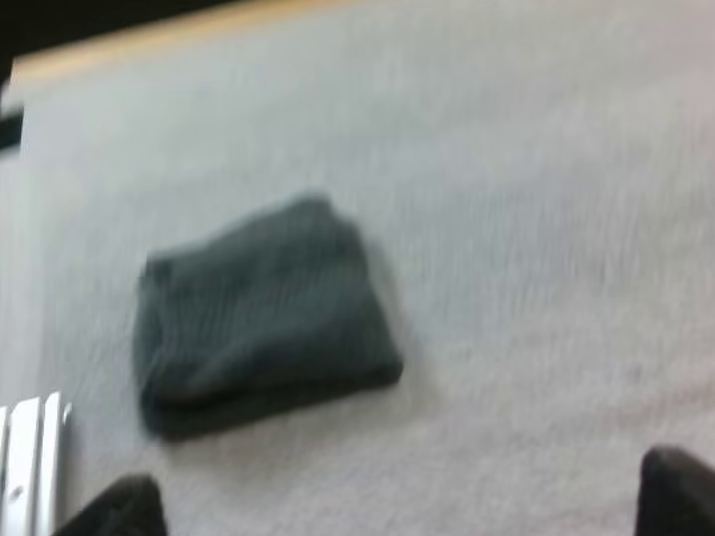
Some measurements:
real distance the surface at (112, 446) to the surface at (216, 450): 6.1 centimetres
range the surface at (213, 198) to the surface at (113, 189): 8.1 centimetres
measured depth of the surface at (626, 358): 42.5 centimetres
depth at the surface at (621, 252): 47.0 centimetres
the surface at (112, 446) depth estimate: 44.9 centimetres
3D distance between the surface at (626, 358) and the surface at (621, 252): 7.3 centimetres
nearer item, the surface at (350, 349) vs the surface at (213, 198): the surface at (350, 349)
